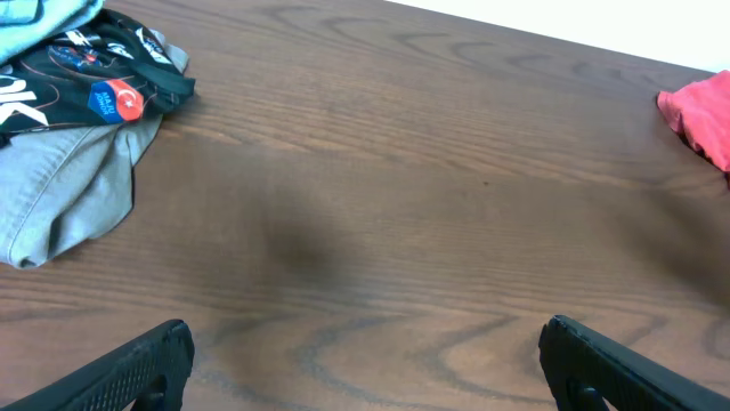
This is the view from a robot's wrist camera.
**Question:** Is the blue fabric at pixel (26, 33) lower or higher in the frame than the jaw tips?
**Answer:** higher

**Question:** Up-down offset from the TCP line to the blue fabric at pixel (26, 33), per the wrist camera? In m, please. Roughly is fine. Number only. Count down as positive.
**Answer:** -0.07

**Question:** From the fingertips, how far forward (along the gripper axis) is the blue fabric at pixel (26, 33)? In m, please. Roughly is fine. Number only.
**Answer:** 0.23

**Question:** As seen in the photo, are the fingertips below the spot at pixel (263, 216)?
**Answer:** yes

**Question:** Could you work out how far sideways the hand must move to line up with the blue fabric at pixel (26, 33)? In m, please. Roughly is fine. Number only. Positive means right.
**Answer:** -0.25

